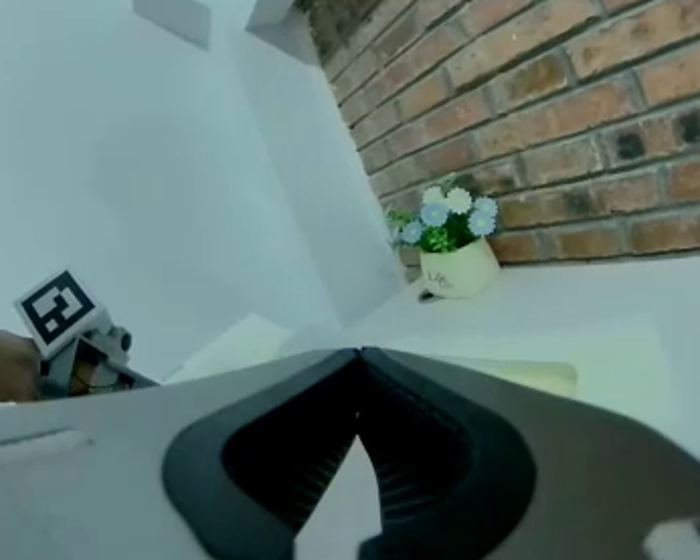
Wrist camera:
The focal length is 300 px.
which farther the spot at (587, 138) or the spot at (413, 318):
The spot at (413, 318)
the spot at (444, 318) depth (from camera):
44 centimetres
estimated 3D distance, the spot at (195, 15) to the spot at (207, 110):
24 centimetres
the spot at (322, 17) depth value:
51 centimetres
the spot at (413, 318) / the spot at (444, 318) distance:
6 centimetres
